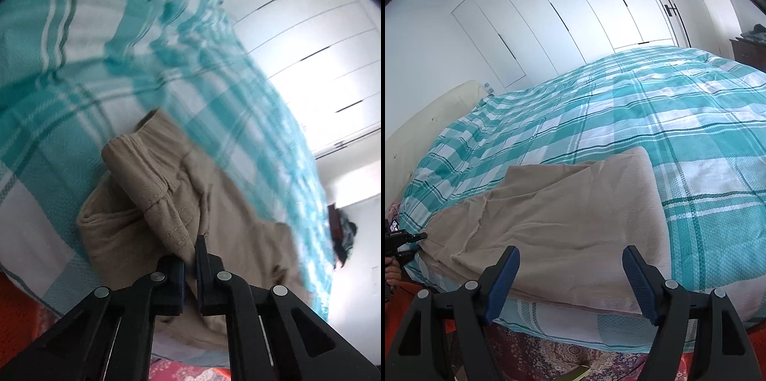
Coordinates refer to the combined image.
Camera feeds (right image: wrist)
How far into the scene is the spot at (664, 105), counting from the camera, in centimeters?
Looking through the camera, the spot at (664, 105) is about 34.8 cm away.
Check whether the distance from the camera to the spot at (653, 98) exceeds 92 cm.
Nope.
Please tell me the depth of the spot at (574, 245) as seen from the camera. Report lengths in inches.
Relative to the camera, the spot at (574, 245) sits at a depth of 6.9 in.
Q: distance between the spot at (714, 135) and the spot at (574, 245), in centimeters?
Measured point to point, the spot at (714, 135) and the spot at (574, 245) are 28.3 cm apart.
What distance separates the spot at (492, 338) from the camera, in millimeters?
The range from the camera to the spot at (492, 338) is 558 mm.
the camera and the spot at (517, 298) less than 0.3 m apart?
Yep.
